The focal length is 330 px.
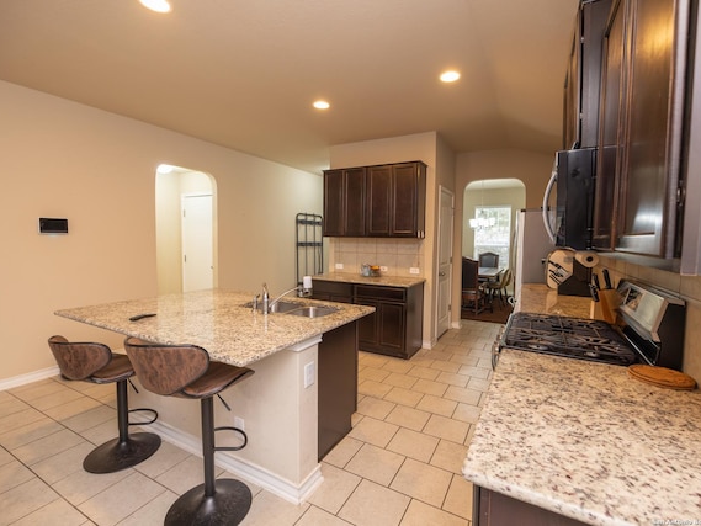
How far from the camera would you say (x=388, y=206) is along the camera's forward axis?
13.5ft

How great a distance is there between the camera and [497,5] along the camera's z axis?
180 centimetres

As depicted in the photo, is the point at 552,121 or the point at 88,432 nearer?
the point at 88,432

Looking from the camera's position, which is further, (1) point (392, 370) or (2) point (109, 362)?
(1) point (392, 370)

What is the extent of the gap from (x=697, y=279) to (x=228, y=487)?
7.71 feet

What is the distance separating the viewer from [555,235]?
4.30 ft

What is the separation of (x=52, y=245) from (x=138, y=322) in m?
2.19

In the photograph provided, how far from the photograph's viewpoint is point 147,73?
2.78 meters

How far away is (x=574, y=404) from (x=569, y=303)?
76.9 inches

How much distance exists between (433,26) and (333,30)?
0.63 metres

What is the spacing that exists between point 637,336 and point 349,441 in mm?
1827

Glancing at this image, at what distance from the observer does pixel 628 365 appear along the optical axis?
125 centimetres

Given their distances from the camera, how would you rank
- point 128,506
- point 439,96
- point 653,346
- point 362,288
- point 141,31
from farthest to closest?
1. point 362,288
2. point 439,96
3. point 141,31
4. point 128,506
5. point 653,346

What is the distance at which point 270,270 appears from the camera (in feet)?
19.6

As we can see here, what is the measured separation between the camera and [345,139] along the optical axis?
176 inches

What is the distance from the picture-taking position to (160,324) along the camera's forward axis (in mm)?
1964

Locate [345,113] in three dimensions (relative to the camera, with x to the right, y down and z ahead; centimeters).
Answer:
(-4, -159, 353)

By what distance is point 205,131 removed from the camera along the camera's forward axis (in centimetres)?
428

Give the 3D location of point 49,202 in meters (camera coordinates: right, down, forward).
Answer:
(-2.90, -0.58, 3.31)

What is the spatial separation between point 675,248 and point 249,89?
128 inches

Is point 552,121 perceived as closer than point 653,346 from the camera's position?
No

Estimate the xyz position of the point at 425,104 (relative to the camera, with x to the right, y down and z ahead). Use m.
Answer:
(0.74, -1.56, 3.20)

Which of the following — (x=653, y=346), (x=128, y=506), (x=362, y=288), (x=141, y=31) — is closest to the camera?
(x=653, y=346)
